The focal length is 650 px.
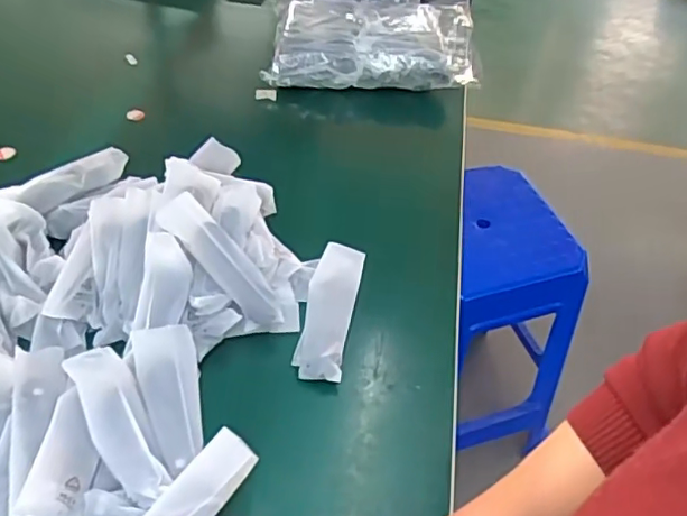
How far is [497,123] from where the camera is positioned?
2.301 metres

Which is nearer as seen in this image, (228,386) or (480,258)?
(228,386)

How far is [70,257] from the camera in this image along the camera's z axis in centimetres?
65.7

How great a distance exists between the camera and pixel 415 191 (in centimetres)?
120.8

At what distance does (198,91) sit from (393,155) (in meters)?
0.365

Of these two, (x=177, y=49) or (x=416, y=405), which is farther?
(x=177, y=49)

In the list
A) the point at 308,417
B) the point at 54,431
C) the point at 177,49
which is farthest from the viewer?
the point at 177,49

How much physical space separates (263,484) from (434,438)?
16.5 centimetres

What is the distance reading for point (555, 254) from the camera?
43.20 inches

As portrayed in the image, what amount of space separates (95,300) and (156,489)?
0.678ft

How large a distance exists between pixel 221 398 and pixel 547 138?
82.62 inches

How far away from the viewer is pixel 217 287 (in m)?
0.638

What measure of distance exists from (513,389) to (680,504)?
128.1 centimetres

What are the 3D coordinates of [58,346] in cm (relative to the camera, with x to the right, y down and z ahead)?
(-26.6, 8.2, 62.6)

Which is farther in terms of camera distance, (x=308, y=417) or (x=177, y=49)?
(x=177, y=49)

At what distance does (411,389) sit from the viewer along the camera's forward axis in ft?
2.111

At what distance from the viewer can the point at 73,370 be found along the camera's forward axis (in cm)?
56.5

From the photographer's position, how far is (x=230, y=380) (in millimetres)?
627

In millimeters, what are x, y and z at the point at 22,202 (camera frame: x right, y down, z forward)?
(-344, -60, 716)

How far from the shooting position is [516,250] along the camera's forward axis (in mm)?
1096

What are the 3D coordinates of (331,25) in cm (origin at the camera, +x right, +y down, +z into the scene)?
(-1.9, -37.0, 102.3)

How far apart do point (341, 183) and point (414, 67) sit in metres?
0.271

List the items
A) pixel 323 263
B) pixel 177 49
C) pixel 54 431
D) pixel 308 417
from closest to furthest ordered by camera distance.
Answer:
1. pixel 54 431
2. pixel 308 417
3. pixel 323 263
4. pixel 177 49
